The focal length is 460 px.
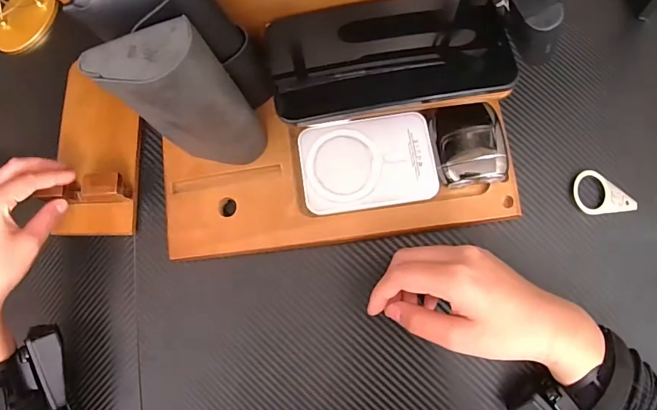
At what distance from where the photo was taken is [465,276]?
26.3 cm

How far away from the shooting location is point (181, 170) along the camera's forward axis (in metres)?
0.350

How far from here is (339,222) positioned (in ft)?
1.091

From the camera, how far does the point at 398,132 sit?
328 mm

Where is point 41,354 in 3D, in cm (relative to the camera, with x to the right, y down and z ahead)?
(-21.9, 11.8, 29.7)

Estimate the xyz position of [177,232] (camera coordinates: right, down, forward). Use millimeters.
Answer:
(-116, 21, 344)

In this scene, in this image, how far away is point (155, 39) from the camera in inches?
7.67

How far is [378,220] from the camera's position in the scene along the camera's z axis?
0.330m

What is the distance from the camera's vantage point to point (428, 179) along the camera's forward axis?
32.1 cm

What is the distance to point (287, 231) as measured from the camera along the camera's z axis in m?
0.334

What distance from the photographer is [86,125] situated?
0.375 metres

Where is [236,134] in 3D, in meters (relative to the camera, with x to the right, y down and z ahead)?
(-0.059, -0.046, 0.292)

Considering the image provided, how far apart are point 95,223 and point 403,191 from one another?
25.5cm
